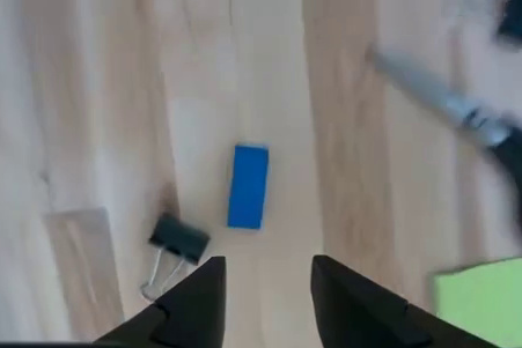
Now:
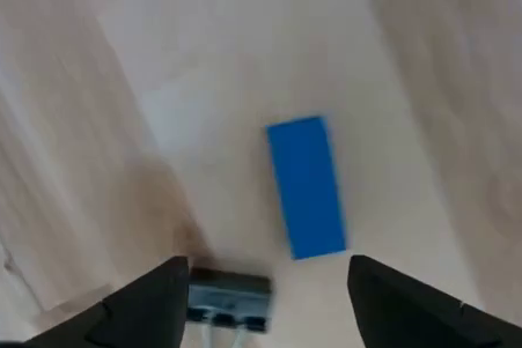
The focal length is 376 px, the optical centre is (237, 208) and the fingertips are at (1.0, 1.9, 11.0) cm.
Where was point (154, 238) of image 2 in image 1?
[146, 188]
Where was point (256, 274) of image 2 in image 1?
[200, 228]
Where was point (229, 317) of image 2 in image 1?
[177, 251]
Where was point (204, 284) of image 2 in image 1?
[169, 221]
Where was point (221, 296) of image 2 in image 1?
[176, 235]
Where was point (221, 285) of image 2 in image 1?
[178, 228]
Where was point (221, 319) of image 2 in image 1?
[171, 250]
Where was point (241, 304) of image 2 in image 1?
[186, 244]
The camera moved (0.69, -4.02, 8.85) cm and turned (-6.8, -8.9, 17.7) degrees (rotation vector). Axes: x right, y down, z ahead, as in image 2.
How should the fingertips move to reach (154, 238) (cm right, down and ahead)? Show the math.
Match in image 1: (146, 188)
Lens distortion: small
Without the rotation = (146, 188) rotated by (6.8, 8.9, -17.7) degrees = (196, 164)
Parallax in y = 164 - 238 = -74 px
Pixels from centre = 164 - 208 = -44 px
Depth = (focal length * move down - pixels from centre * move ahead) / parallax = (376 * (-4.02) - (-44) * 8.85) / (-74) = (-1511.52 - (-389.4)) / (-74) = -1122.12 / (-74) = 15.2 cm
Right of the camera = (x - centre x) * depth / focal length = (154 - 237) * 15.2 / 376 = -3.4 cm
Down from the camera = (y - centre y) * depth / focal length = (238 - 208) * 15.2 / 376 = 1.2 cm
Offset = (right, down, depth) - fingertips = (-3.4, 1.2, 15.2) - (1.0, 1.9, 11.0) = (-4.4, -0.7, 4.2) cm
Is that point where the fingertips would close? no
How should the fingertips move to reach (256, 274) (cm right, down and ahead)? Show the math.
Match in image 1: (200, 228)
Lens distortion: small
Without the rotation = (200, 228) rotated by (6.8, 8.9, -17.7) degrees = (259, 185)
Parallax in y = 185 - 274 = -89 px
Pixels from centre = 185 - 208 = -23 px
Depth = (focal length * move down - pixels from centre * move ahead) / parallax = (376 * (-4.02) - (-23) * 8.85) / (-89) = (-1511.52 - (-203.55)) / (-89) = -1307.97 / (-89) = 14.7 cm
Right of the camera = (x - centre x) * depth / focal length = (256 - 237) * 14.7 / 376 = 0.7 cm
Down from the camera = (y - centre y) * depth / focal length = (274 - 208) * 14.7 / 376 = 2.6 cm
Offset = (right, down, depth) - fingertips = (0.7, 2.6, 14.7) - (1.0, 1.9, 11.0) = (-0.3, 0.7, 3.7) cm
Is that point where the fingertips would close? no
